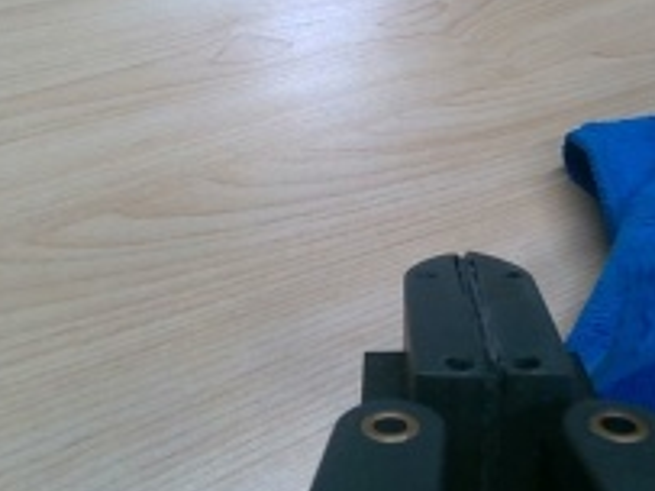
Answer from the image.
For this image, determine the depth of pixel 130,92.
[A] 50.6 cm
[B] 233.4 cm
[C] 108.6 cm
[D] 23.5 cm
D
Compare pixel 69,176 with pixel 279,473: which one is closer to the camera?
[A] pixel 279,473
[B] pixel 69,176
A
How far does pixel 569,33 lie from the point of view of this shot?
[A] 29.2 cm
[B] 16.8 cm
A
Quick one: depth of pixel 17,292?
[A] 18.3 cm
[B] 34.4 cm
A
